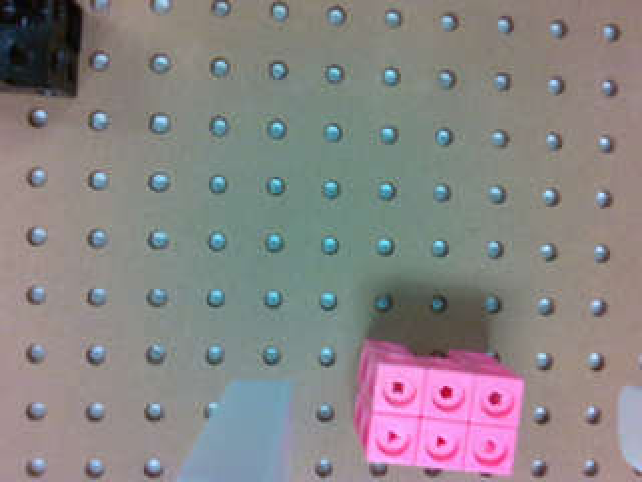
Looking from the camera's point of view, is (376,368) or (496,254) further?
(496,254)

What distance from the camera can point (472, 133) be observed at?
280 millimetres

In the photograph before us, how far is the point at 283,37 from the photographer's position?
0.27 meters

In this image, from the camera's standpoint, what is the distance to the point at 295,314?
27.7 cm

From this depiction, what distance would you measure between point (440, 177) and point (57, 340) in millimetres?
183

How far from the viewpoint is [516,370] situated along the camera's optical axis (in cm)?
28.7

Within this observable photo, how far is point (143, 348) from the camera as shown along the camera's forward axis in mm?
272

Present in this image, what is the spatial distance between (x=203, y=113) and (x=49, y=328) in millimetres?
114

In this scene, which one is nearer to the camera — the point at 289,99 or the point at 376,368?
the point at 376,368

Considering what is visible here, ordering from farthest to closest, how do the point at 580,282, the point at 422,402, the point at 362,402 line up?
the point at 580,282
the point at 362,402
the point at 422,402

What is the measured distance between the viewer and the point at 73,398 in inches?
10.64

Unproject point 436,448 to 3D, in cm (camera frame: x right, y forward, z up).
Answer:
(4.5, 24.5, -8.3)

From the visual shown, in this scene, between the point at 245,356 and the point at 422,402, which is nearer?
the point at 422,402

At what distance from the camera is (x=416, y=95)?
27.7cm

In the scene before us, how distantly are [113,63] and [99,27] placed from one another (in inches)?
0.63

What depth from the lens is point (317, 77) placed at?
0.895 ft

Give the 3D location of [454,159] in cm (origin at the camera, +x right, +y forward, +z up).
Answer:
(6.0, 28.0, 3.6)

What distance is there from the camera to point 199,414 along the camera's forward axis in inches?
10.82

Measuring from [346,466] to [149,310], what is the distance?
0.372 feet

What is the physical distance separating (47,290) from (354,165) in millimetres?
144

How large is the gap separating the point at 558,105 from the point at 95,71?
20.6 centimetres

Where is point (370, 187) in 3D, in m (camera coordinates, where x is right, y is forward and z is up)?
(0.021, 0.277, 0.023)

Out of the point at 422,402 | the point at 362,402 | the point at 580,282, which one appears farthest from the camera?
the point at 580,282
